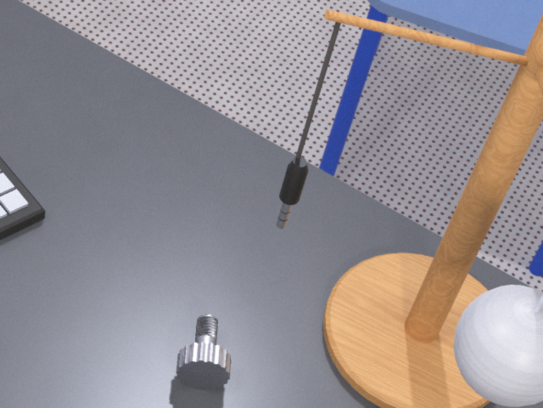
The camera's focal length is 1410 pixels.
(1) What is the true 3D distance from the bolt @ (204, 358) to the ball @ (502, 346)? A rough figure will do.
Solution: ~30 centimetres.
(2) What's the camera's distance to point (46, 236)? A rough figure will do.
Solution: ~108 centimetres.
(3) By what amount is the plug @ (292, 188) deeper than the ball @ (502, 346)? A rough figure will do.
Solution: ~14 centimetres.
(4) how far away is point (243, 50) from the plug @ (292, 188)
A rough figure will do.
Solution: ~167 centimetres.
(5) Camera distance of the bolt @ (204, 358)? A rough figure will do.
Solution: ~99 centimetres.
